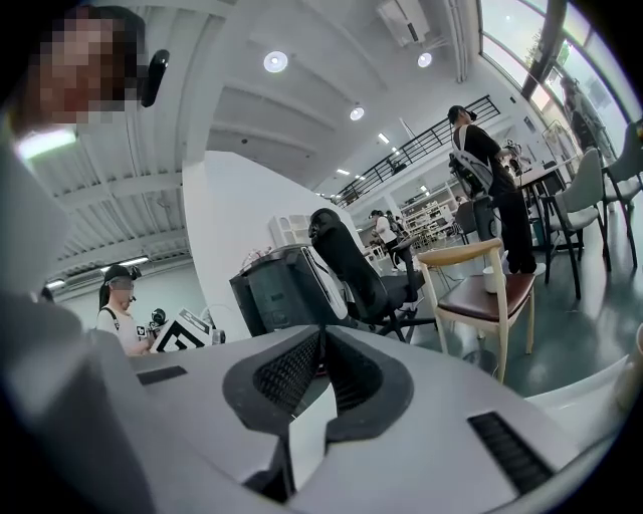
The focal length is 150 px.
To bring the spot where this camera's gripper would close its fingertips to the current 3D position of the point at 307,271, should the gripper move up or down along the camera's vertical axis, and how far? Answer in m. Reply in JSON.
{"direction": "down", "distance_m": 0.115}

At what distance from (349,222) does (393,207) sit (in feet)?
7.187

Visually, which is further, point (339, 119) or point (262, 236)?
point (339, 119)

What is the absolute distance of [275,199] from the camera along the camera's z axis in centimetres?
309.2

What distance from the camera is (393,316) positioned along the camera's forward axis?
109.3cm

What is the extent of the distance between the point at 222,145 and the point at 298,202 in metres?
4.284

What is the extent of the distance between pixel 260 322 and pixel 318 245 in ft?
3.219

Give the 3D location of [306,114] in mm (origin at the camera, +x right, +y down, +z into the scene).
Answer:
(-629, -5314, 4730)

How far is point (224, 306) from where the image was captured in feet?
3.627

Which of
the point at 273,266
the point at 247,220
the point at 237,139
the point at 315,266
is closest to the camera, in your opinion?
the point at 273,266

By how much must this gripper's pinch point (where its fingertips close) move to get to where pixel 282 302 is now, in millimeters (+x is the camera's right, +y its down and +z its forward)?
(-305, 342, 1020)

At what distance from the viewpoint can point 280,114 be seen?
4.364 m

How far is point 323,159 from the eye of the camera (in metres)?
6.867

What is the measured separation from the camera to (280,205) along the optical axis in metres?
3.112

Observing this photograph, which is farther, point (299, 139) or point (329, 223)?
point (299, 139)

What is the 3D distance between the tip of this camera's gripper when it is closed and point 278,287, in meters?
1.115

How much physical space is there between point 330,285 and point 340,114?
7.076m

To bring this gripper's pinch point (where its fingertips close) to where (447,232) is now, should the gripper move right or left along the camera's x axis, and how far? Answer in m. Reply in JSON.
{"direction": "right", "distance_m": 4.575}

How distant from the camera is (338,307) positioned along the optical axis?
4.512 feet

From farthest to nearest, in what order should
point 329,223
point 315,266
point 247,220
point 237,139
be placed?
1. point 237,139
2. point 247,220
3. point 315,266
4. point 329,223

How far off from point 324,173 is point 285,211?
201.51 inches

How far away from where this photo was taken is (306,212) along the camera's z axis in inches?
141.09

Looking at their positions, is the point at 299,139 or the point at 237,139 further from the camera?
the point at 299,139

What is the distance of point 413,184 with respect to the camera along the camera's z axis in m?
5.393

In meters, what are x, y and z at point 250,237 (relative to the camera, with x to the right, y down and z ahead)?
(-1.206, -0.239, 2.394)

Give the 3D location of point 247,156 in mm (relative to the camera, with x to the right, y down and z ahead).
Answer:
(-3155, -4004, 5392)

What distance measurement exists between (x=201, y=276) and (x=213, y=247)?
29.0 cm
